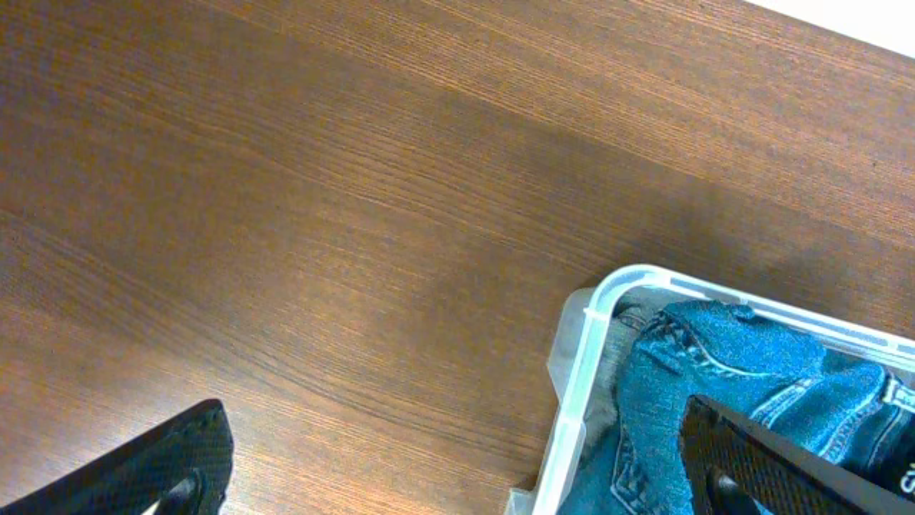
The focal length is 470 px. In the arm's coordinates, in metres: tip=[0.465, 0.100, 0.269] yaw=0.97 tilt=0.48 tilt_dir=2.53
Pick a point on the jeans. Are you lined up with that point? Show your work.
Jeans: at (821, 395)
Spot straight below the gripper: (455, 309)
Error right in the picture ≈ 0.214 m
Error up in the picture ≈ -0.040 m
Picture right, in the arm's axes = (cos(yaw), sin(yaw)) = (cos(0.97), sin(0.97)) = (0.565, 0.825)
Picture up, in the arm's axes = (-sin(yaw), cos(yaw)) = (-0.825, 0.565)
Move = error right × picture right + error up × picture up = 0.214 × (0.565, 0.825) + (-0.040) × (-0.825, 0.565) = (0.154, 0.154) m
Goal = tip + move = (0.465, 0.100) + (0.154, 0.154) = (0.619, 0.254) m
Distance to move = √(0.154² + 0.154²) = 0.218 m
Lined up (within 0.02 m)? 0.218 ≥ 0.02, so no
